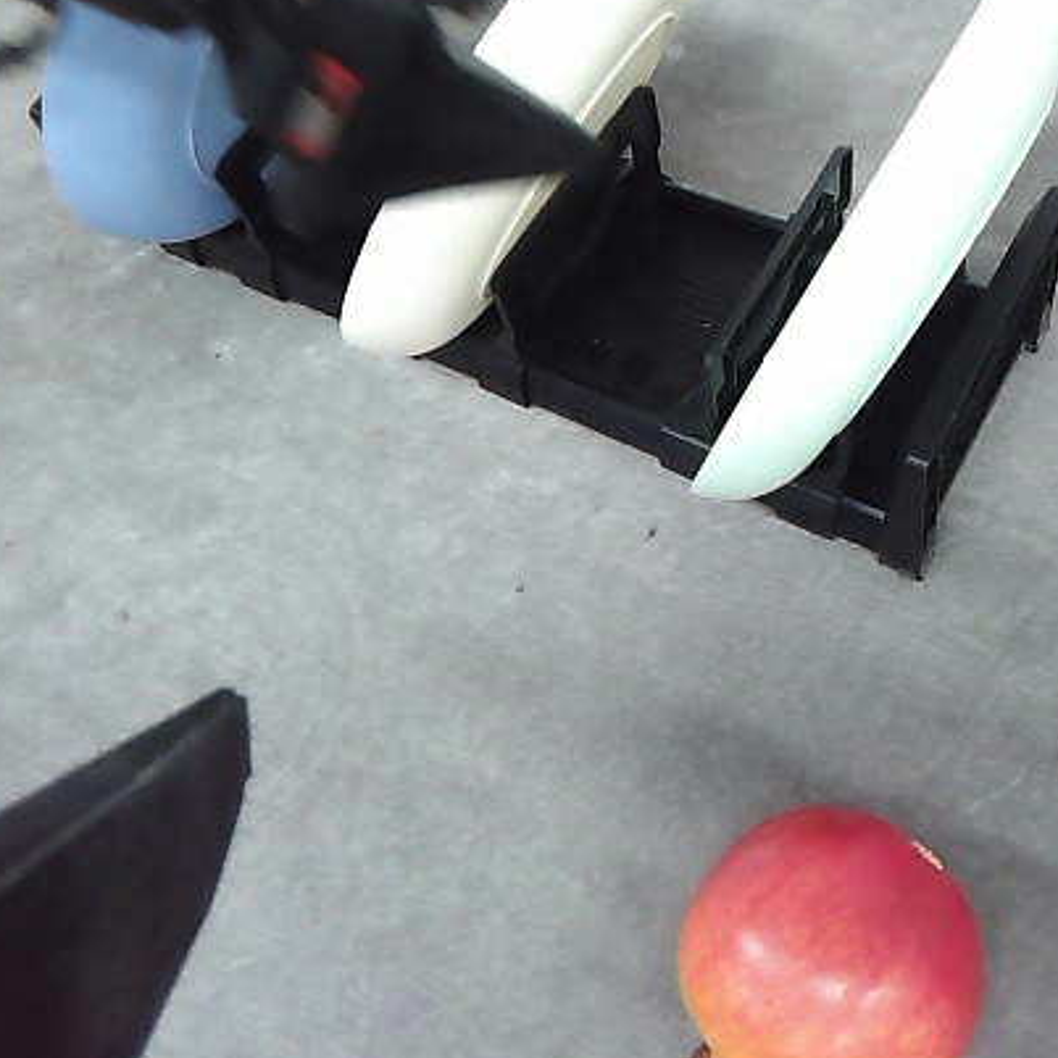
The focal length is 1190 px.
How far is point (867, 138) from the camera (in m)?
0.525
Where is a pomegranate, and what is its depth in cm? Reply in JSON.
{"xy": [830, 948], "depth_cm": 29.5}
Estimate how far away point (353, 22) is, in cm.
28.1
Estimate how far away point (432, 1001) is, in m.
0.372
